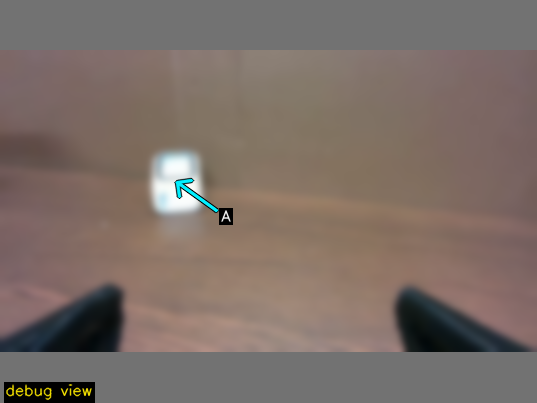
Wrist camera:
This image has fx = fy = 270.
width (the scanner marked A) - 3 inches
